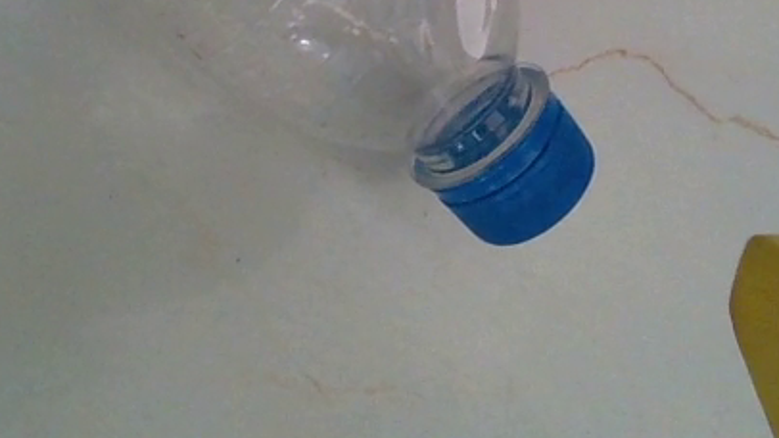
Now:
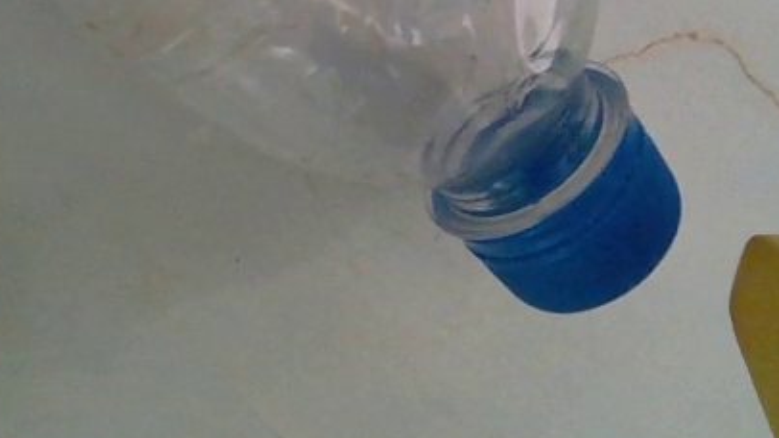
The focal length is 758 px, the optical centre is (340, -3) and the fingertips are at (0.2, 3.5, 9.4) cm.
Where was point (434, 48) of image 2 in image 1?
[405, 44]
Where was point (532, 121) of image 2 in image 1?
[479, 101]
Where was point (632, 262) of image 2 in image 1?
[557, 202]
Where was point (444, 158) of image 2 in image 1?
[419, 130]
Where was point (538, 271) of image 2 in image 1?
[488, 210]
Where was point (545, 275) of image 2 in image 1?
[494, 213]
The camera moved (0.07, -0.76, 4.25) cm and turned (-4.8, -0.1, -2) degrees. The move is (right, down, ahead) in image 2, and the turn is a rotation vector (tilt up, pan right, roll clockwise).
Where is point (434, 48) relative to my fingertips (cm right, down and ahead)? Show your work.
Same point in image 1: (405, 44)
Lens distortion: small
With the camera's turn undone = (405, 44) rotated by (4.8, 0.1, 2) degrees = (406, -17)
Parallax in y = -17 - 48 = -65 px
Pixels from centre = -17 - (-3) = -14 px
Depth = (focal length * move down - pixels from centre * move ahead) / parallax = (758 * (-0.76) - (-14) * 4.25) / (-65) = (-576.08 - (-59.5)) / (-65) = -516.58 / (-65) = 7.9 cm
Right of the camera = (x - centre x) * depth / focal length = (434 - 340) * 7.9 / 758 = 1.0 cm
Down from the camera = (y - centre y) * depth / focal length = (48 - (-3)) * 7.9 / 758 = 0.5 cm
Offset = (right, down, depth) - fingertips = (1.0, 0.5, 7.9) - (0.2, 3.5, 9.4) = (0.8, -3.0, -1.5) cm
Would closing now pinch that exact spot? no
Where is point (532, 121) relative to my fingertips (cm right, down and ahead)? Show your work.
Same point in image 1: (479, 101)
Lens distortion: small
With the camera's turn undone = (479, 101) rotated by (4.8, 0.1, 2) degrees = (477, 42)
Parallax in y = 42 - 121 = -79 px
Pixels from centre = 42 - (-3) = 45 px
Depth = (focal length * move down - pixels from centre * move ahead) / parallax = (758 * (-0.76) - 45 * 4.25) / (-79) = (-576.08 - 191.25) / (-79) = -767.33 / (-79) = 9.7 cm
Right of the camera = (x - centre x) * depth / focal length = (532 - 340) * 9.7 / 758 = 2.5 cm
Down from the camera = (y - centre y) * depth / focal length = (121 - (-3)) * 9.7 / 758 = 1.6 cm
Offset = (right, down, depth) - fingertips = (2.5, 1.6, 9.7) - (0.2, 3.5, 9.4) = (2.3, -1.9, 0.3) cm
Would closing now pinch that exact spot? maybe
